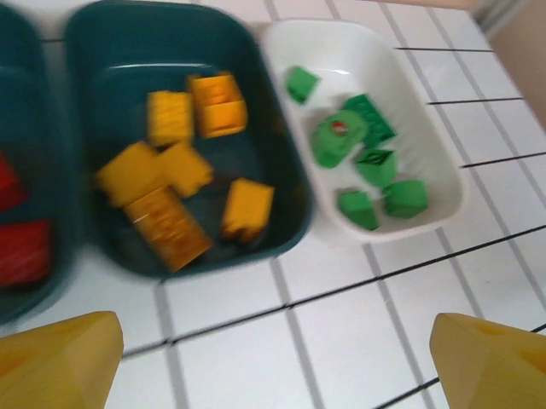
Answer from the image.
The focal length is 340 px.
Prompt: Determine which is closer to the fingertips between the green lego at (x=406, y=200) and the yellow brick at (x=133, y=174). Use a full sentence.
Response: Of the green lego at (x=406, y=200) and the yellow brick at (x=133, y=174), the one closer to the gripper's fingertips is the yellow brick.

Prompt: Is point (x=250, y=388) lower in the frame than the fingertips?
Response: Yes.

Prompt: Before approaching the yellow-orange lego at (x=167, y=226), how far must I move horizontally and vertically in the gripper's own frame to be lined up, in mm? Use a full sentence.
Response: Aligning the claw with the yellow-orange lego at (x=167, y=226) in gripper coordinates takes 83 millimeters left and 58 millimeters down.

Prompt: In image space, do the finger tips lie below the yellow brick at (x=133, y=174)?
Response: Yes.

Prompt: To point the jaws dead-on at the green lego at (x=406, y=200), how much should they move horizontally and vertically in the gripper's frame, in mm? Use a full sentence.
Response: To center the green lego at (x=406, y=200) on the tool axis, the gripper moves 134 millimeters right and 74 millimeters down.

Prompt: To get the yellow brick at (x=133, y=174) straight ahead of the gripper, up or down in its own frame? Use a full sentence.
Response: For pointing at the yellow brick at (x=133, y=174), the required vertical shift in the gripper frame is down.

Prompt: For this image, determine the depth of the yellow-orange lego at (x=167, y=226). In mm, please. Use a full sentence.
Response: The distance from the camera to the yellow-orange lego at (x=167, y=226) is 263 millimeters.

